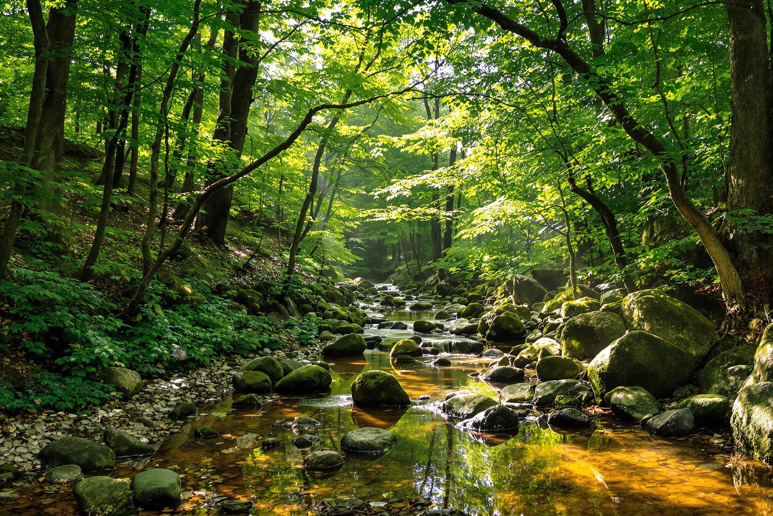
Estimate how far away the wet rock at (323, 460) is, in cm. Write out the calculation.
Edges: (303, 463), (343, 458)
Physical size ≈ 39.3 cm
Apparent size = √((343 − 303)² + (463 − 458)²) = 40 px
Focal length ≈ 410 px
Distance from the camera = focal length × physical size / apparent size = 410 × 39.3 / 40 = 402.8 cm
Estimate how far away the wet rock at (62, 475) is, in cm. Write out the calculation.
Edges: (45, 476), (82, 471)
Physical size ≈ 31.1 cm
Apparent size = √((82 − 45)² + (476 − 471)²) = 37 px
Distance from the camera = focal length × physical size / apparent size = 410 × 31.1 / 37 = 344.6 cm
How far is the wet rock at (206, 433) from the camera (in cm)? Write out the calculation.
Edges: (194, 434), (218, 432)
Physical size ≈ 27.8 cm
Apparent size = √((218 − 194)² + (434 − 432)²) = 24 px
Distance from the camera = focal length × physical size / apparent size = 410 × 27.8 / 24 = 474.9 cm
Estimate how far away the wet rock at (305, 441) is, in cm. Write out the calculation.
Edges: (292, 442), (321, 439)
Physical size ≈ 32.7 cm
Apparent size = √((321 − 292)² + (442 − 439)²) = 29 px
Distance from the camera = focal length × physical size / apparent size = 410 × 32.7 / 29 = 462.3 cm
